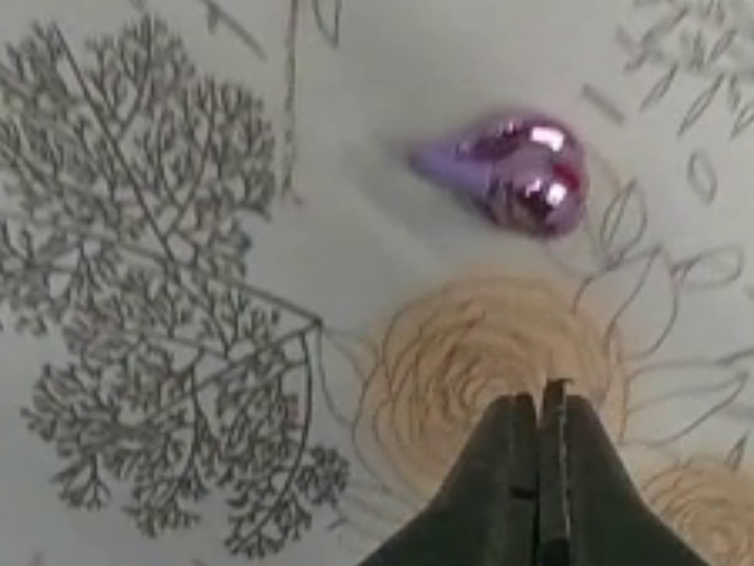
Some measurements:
- Set the gripper width for the glossy purple earbud at (521, 169): how wide is it, in cm?
- My estimate is 2.1 centimeters.
- Quick one: depth of the glossy purple earbud at (521, 169), in cm?
- Maybe 19.2 centimeters.
